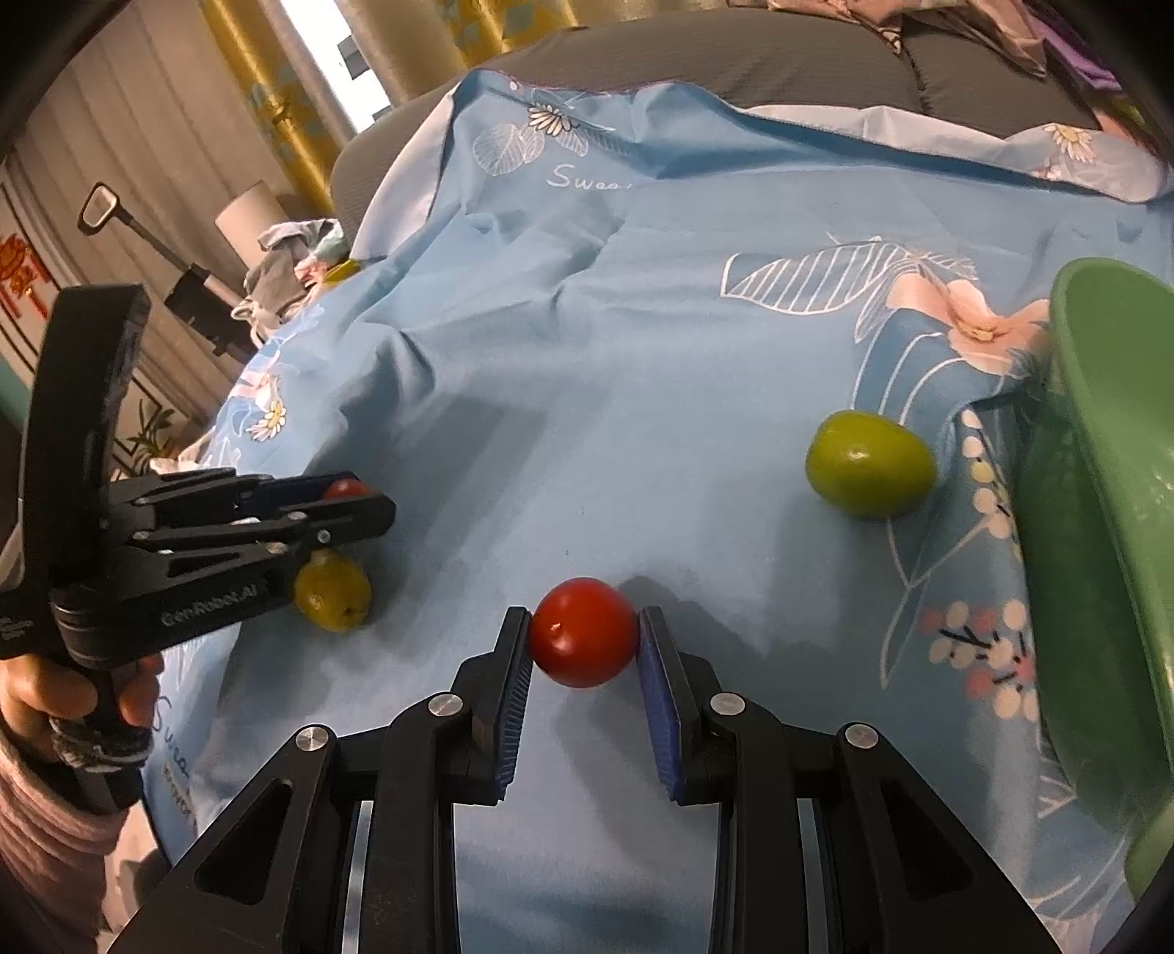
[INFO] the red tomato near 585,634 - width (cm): 3
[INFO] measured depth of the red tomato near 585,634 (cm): 11
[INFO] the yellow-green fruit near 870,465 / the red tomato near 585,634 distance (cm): 10
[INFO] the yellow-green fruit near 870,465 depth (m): 0.11
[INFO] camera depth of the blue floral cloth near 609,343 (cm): 21
